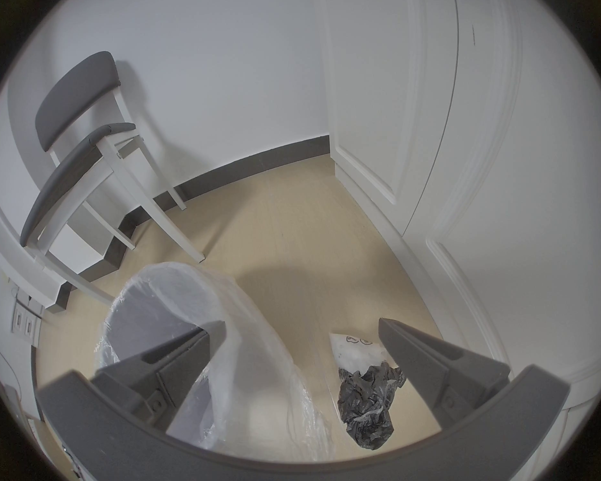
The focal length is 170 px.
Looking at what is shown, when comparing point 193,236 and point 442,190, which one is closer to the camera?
point 442,190

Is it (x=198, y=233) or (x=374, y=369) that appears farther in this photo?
(x=198, y=233)

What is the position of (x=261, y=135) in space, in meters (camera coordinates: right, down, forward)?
(-0.166, -0.448, 0.627)

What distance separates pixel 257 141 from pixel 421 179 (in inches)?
25.82

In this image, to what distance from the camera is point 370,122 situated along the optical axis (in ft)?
0.943

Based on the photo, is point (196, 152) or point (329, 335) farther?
point (196, 152)

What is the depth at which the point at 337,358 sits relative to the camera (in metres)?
0.253

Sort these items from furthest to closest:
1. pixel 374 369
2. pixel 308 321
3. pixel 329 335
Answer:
pixel 308 321 → pixel 329 335 → pixel 374 369

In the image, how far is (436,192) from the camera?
0.668 feet

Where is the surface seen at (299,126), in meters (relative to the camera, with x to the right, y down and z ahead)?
(-0.004, -0.496, 0.641)

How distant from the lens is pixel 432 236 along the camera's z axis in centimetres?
23.7

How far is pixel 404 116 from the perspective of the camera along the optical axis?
7.86 inches

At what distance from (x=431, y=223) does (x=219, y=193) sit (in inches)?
30.69

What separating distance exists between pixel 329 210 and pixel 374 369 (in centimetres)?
45.0

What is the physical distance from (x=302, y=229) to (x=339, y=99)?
383 millimetres

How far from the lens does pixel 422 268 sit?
288 millimetres

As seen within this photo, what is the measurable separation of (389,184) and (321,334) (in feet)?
1.130

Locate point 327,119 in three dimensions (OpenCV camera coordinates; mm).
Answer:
(120, -543, 644)

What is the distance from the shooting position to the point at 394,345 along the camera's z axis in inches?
2.88

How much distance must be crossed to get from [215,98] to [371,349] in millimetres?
868

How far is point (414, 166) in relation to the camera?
0.753 feet

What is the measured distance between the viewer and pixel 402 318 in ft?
1.005

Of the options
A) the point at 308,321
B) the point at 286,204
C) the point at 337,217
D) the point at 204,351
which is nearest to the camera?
the point at 204,351
